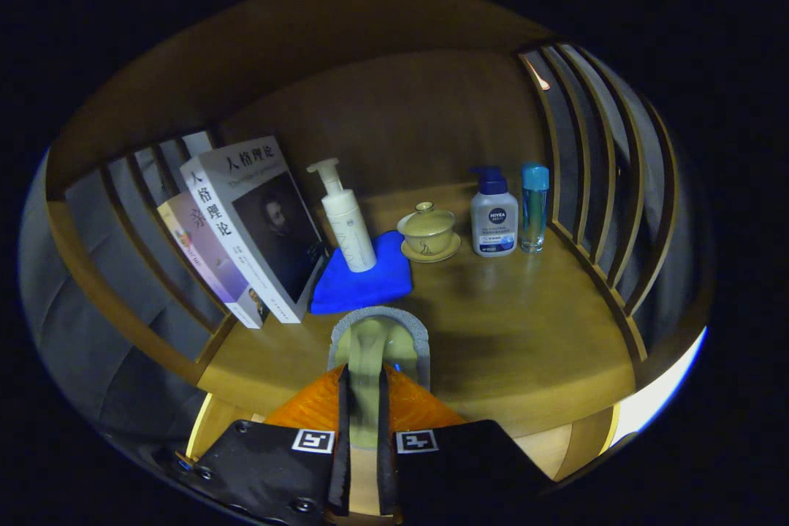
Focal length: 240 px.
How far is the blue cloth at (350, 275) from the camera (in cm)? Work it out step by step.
Real span ≈ 12.7 cm
Endpoints: (317, 283), (408, 262)
Span in pixels = √((408 - 317)² + (283 - 262)²) = 93 px
Distance = focal length × real span / span in pixels = 240 × 12.7 / 93 = 32.8 cm
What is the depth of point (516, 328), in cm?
20.9
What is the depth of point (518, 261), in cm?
28.4
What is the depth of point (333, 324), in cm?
28.8
